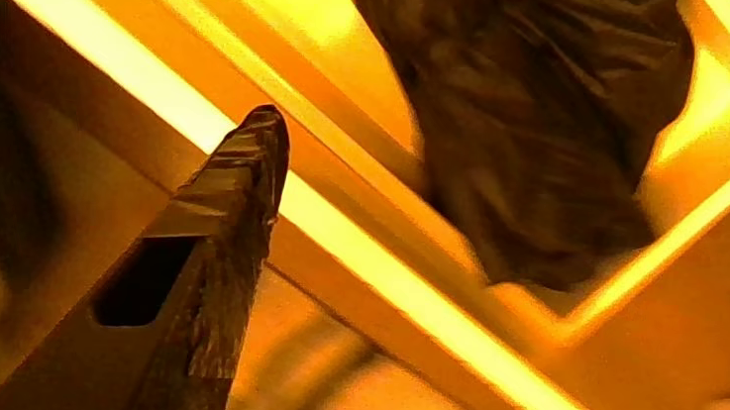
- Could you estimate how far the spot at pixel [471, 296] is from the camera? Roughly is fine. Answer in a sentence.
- I'd estimate 0.34m.
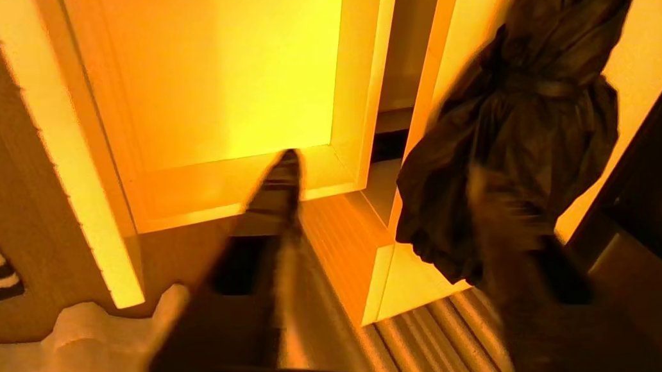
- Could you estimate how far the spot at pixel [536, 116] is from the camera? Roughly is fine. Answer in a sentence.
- I'd estimate 0.24m.
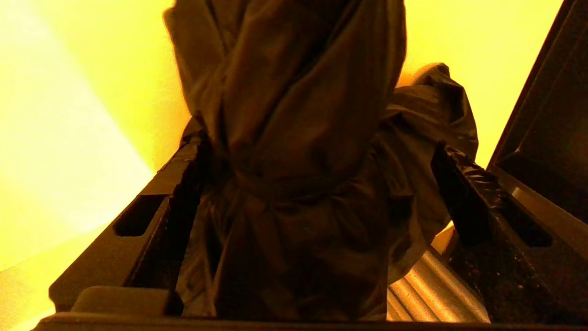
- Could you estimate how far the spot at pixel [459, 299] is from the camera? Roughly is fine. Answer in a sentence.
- I'd estimate 0.56m.
